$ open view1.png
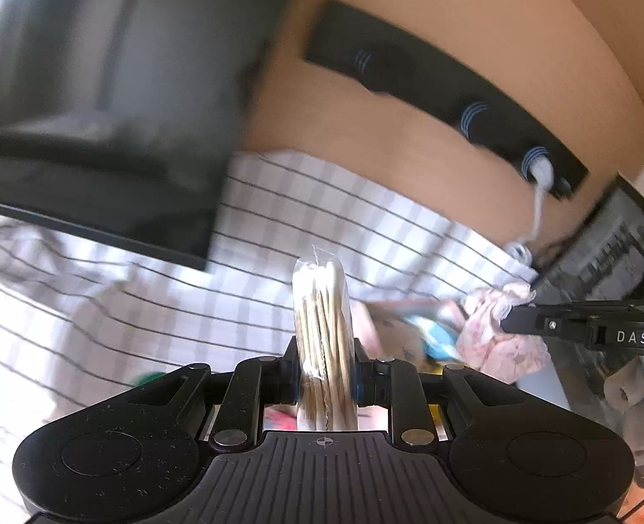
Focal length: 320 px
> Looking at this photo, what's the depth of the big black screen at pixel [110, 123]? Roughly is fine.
About 21 cm
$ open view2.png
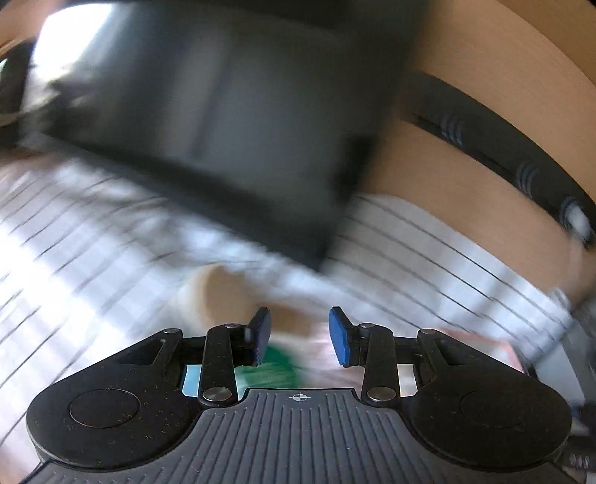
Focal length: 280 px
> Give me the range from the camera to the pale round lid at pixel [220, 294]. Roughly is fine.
About 30 cm
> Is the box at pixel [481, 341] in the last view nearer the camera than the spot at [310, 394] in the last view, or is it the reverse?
The spot at [310, 394] in the last view
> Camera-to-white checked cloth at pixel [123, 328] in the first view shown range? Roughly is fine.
About 31 cm
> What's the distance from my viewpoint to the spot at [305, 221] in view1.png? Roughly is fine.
About 43 cm
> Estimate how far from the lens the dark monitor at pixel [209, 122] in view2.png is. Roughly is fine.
About 31 cm
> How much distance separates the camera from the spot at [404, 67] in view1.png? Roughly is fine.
About 29 cm
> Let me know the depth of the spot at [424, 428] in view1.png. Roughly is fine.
About 6 cm
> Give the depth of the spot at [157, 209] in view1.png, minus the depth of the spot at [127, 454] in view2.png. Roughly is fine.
24 cm
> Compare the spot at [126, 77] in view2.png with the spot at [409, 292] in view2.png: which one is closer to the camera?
The spot at [126, 77] in view2.png
